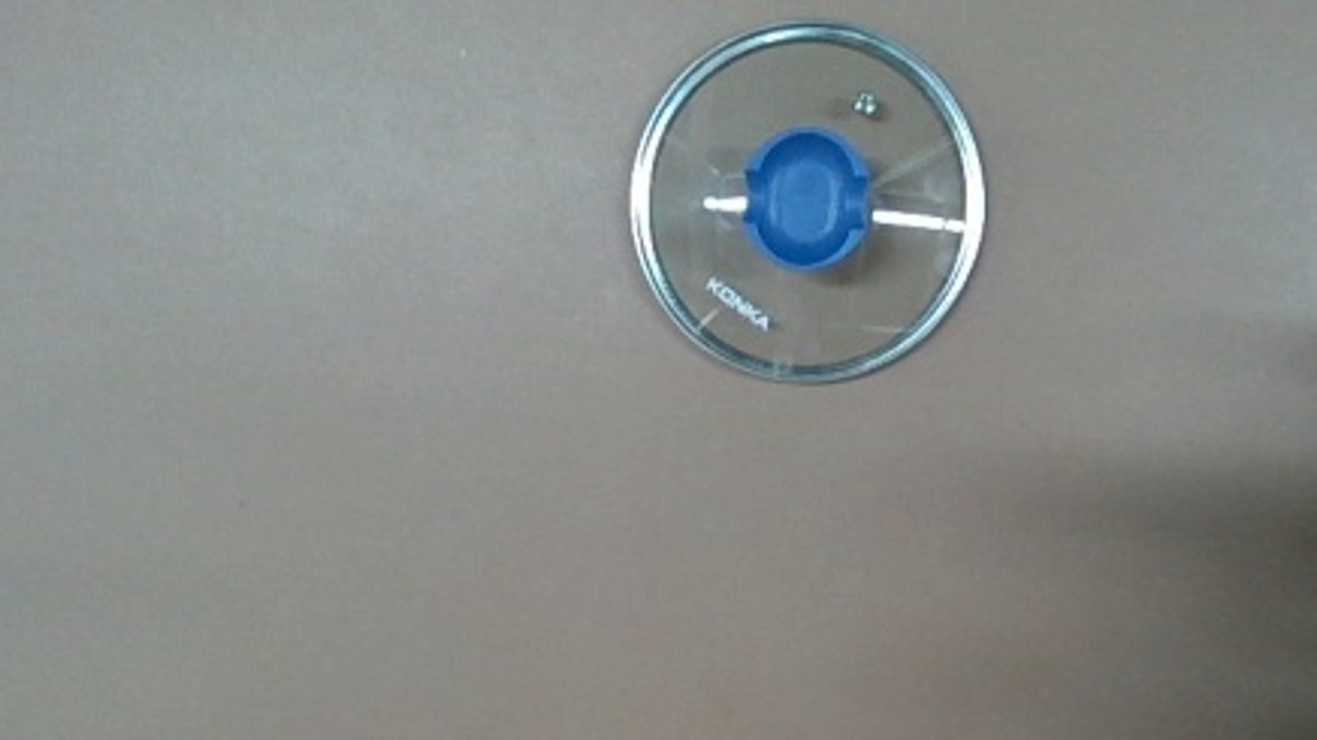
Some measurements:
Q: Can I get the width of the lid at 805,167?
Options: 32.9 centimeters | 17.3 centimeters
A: 17.3 centimeters
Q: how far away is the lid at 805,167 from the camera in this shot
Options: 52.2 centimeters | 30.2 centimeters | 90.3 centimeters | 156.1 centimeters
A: 52.2 centimeters
